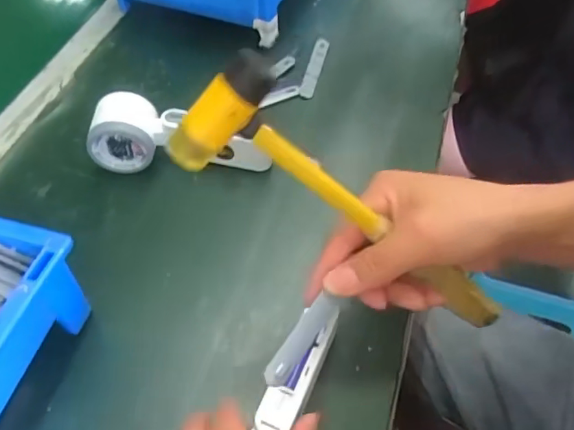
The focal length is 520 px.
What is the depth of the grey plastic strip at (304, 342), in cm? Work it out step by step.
Opposite edges: (332, 295), (267, 385)
Actual size ≈ 6.6 cm
Size in the image = sqrt((332 - 267)^2 + (385 - 295)^2) = 111 px
Distance = focal length * actual size / size in the image = 520 * 6.6 / 111 = 30.9 cm
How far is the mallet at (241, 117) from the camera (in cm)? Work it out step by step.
Opposite edges: (226, 64), (489, 325)
Actual size ≈ 22.2 cm
Size in the image = sqrt((489 - 226)^2 + (325 - 64)^2) = 371 px
Distance = focal length * actual size / size in the image = 520 * 22.2 / 371 = 31.1 cm
